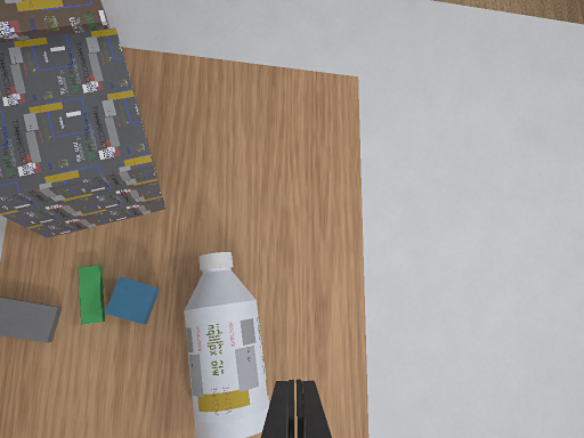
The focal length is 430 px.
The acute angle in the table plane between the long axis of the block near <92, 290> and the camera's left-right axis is 82°.
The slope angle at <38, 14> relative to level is 13°.
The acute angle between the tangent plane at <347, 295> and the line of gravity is 90°.
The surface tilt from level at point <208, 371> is 33°.
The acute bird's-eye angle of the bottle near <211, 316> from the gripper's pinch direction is 83°.
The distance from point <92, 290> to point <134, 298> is 4 cm.
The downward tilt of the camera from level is 73°.
